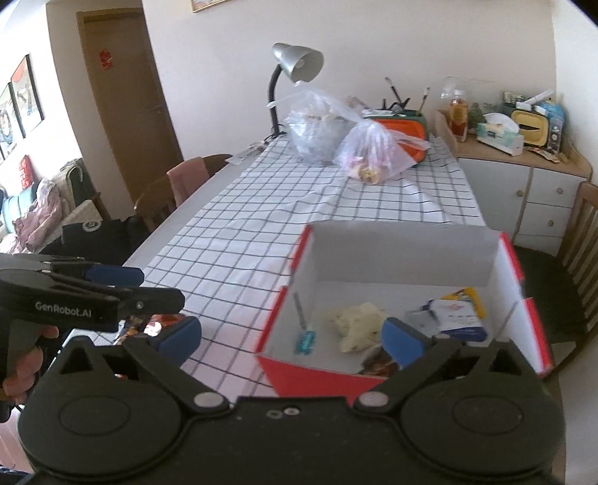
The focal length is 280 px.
How distant is the spot at (214,375) from the spot at (372,211)? Give it in cm.
44.3cm
Camera-to-spot at (74,353) range? Give it in cm.
6.0cm
Estimate the distance that separates the spot at (74,353) and the spot at (339,358). Give it in cm.
31.1cm
